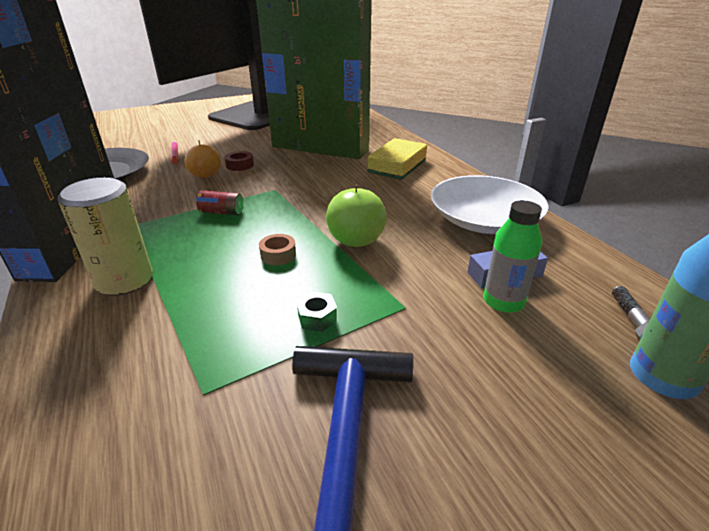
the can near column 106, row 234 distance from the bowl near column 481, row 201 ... 526 millimeters
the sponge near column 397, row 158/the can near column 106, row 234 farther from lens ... the sponge
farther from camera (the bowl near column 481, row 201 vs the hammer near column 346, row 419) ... the bowl
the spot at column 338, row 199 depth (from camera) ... 578 millimeters
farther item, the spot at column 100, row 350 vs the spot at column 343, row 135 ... the spot at column 343, row 135
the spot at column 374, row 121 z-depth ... 1074 millimeters
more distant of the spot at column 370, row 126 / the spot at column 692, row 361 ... the spot at column 370, row 126
